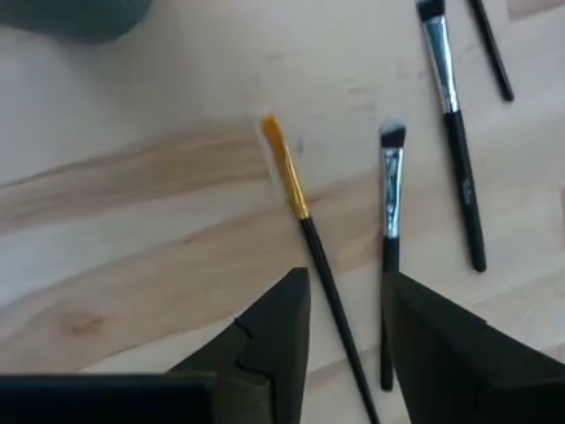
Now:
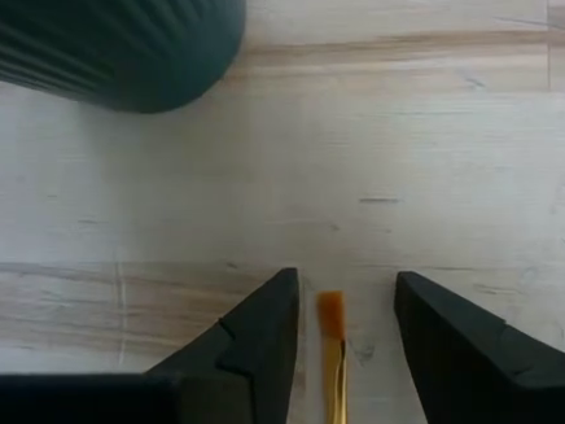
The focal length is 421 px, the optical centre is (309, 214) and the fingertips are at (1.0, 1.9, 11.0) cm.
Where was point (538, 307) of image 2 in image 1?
[384, 93]
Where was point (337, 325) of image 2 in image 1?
[279, 138]
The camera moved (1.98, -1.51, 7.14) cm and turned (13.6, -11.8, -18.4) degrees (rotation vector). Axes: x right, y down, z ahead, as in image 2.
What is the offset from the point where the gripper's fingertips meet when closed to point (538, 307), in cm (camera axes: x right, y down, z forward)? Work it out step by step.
In image 1: (384, 93)
Lens distortion: small
Corrected for the turn = (384, 93) rotated by (-13.6, 11.8, 18.4) degrees = (493, 235)
Disparity in y = 235 - 307 = -72 px
Pixels from centre = 235 - 214 = 21 px
Depth = (focal length × move down - pixels from centre × move ahead) / disparity = (421 × (-1.51) - 21 × 7.14) / (-72) = (-635.71 - 149.94) / (-72) = -785.65 / (-72) = 10.9 cm
Right of the camera = (x - centre x) × depth / focal length = (538 - 309) × 10.9 / 421 = 5.9 cm
Down from the camera = (y - centre y) × depth / focal length = (307 - 214) × 10.9 / 421 = 2.4 cm
From the fingertips = (right, down, depth) - fingertips = (5.9, 2.4, 10.9) - (1.0, 1.9, 11.0) = (4.9, 0.5, -0.1) cm
Would closing now pinch that exact spot? maybe
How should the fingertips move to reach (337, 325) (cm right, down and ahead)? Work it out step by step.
In image 1: (279, 138)
Lens distortion: small
Corrected for the turn = (279, 138) rotated by (-13.6, 11.8, 18.4) degrees = (374, 246)
Disparity in y = 246 - 325 = -79 px
Pixels from centre = 246 - 214 = 32 px
Depth = (focal length × move down - pixels from centre × move ahead) / disparity = (421 × (-1.51) - 32 × 7.14) / (-79) = (-635.71 - 228.48) / (-79) = -864.19 / (-79) = 10.9 cm
Right of the camera = (x - centre x) × depth / focal length = (337 - 309) × 10.9 / 421 = 0.7 cm
Down from the camera = (y - centre y) × depth / focal length = (325 - 214) × 10.9 / 421 = 2.9 cm
From the fingertips = (right, down, depth) - fingertips = (0.7, 2.9, 10.9) - (1.0, 1.9, 11.0) = (-0.3, 1.0, -0.1) cm
Would closing now pinch that exact spot? yes
